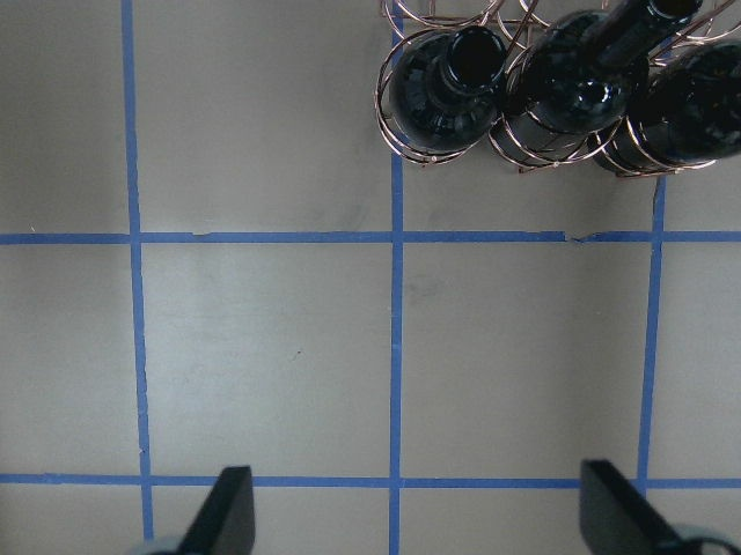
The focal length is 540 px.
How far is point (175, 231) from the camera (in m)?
0.497
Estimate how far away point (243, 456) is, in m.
0.521
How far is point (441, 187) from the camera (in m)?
0.487
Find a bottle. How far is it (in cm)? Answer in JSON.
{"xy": [580, 78], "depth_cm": 30.4}
